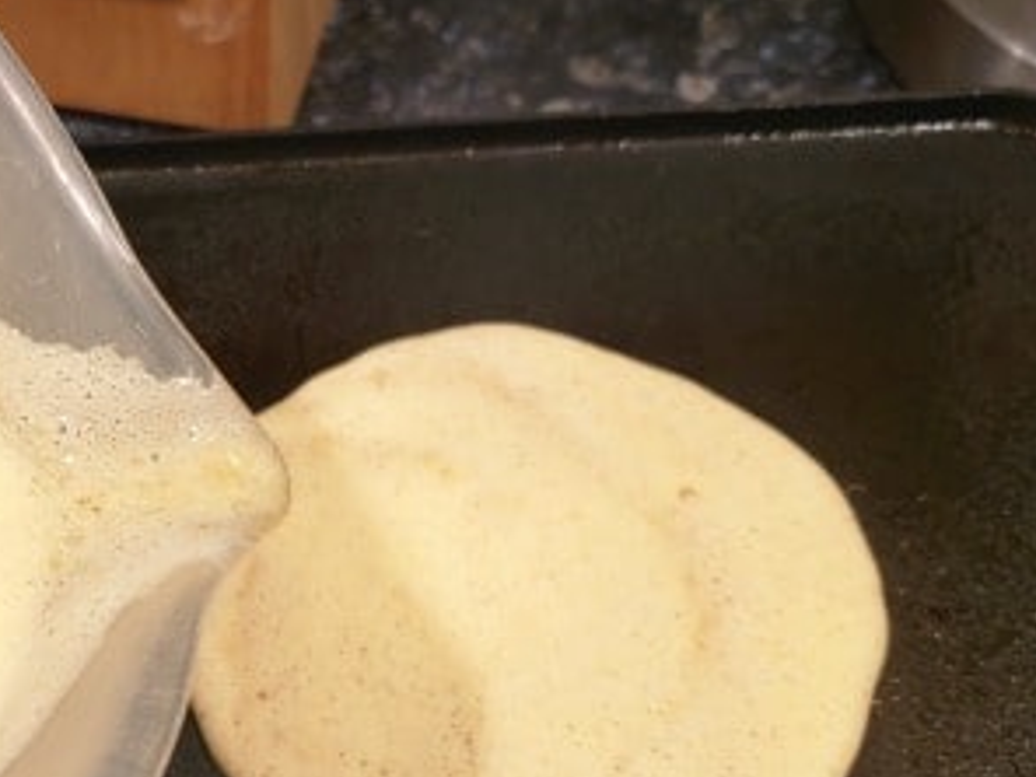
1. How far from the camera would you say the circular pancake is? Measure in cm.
47.4 cm
